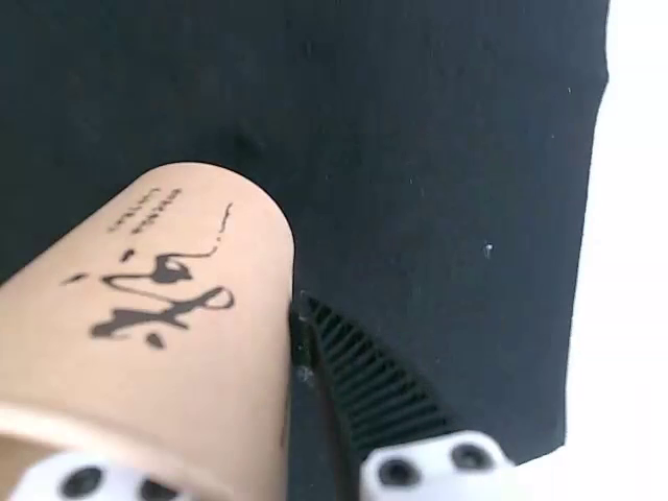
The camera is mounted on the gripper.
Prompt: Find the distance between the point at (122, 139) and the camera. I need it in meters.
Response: 0.176

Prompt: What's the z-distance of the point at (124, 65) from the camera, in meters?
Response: 0.175

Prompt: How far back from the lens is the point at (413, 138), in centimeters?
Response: 23.2

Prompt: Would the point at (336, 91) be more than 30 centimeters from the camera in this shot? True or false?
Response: False.

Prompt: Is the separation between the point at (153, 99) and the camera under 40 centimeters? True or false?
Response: True.

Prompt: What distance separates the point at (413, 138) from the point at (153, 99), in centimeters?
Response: 12.0

